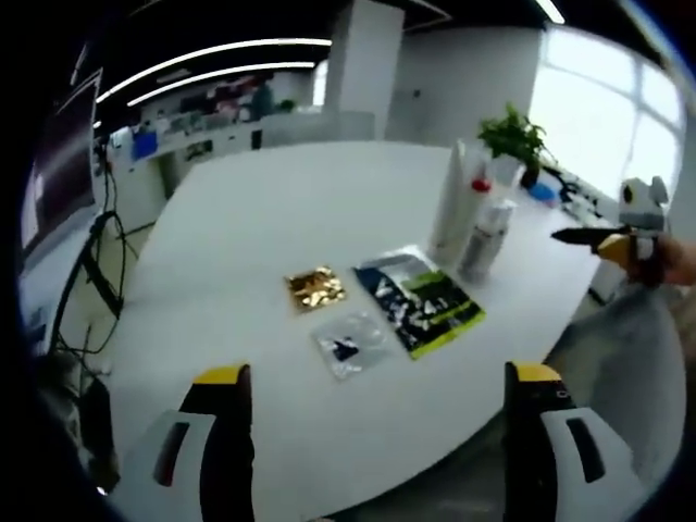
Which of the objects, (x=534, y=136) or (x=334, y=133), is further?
(x=334, y=133)

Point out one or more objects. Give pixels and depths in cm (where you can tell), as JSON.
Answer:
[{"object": "counter", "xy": [272, 207], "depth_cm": 42.7}, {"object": "clear sachet", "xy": [348, 344]}]

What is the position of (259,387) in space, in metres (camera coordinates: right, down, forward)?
(-0.102, 0.110, 0.173)

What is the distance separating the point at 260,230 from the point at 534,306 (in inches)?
18.22

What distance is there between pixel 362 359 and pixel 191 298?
23.2 centimetres

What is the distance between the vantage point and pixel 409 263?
32.3 cm

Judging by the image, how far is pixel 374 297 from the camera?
27.1 centimetres

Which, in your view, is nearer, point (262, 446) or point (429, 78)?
point (262, 446)

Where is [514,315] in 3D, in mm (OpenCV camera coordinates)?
(199, 67, 268)

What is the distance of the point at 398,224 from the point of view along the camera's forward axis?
16.31 inches

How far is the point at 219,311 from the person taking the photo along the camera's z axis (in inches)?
8.96

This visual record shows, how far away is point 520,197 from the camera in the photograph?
0.719 m

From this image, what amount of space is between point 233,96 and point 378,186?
14.629ft

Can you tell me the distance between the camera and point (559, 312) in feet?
0.909

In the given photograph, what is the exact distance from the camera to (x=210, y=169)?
0.643 metres

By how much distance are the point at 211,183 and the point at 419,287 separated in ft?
2.124

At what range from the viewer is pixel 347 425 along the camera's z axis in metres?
0.159

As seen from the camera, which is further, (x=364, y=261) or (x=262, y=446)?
(x=364, y=261)
